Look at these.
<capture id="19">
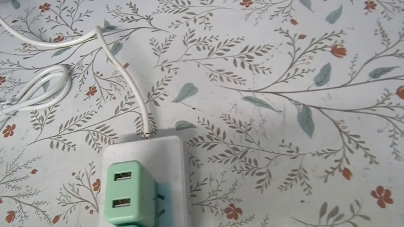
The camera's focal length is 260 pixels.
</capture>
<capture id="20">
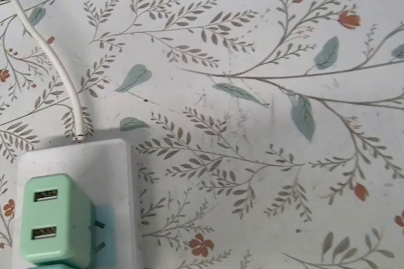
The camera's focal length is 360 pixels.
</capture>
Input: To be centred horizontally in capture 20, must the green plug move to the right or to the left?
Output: right
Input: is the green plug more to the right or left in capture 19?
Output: left
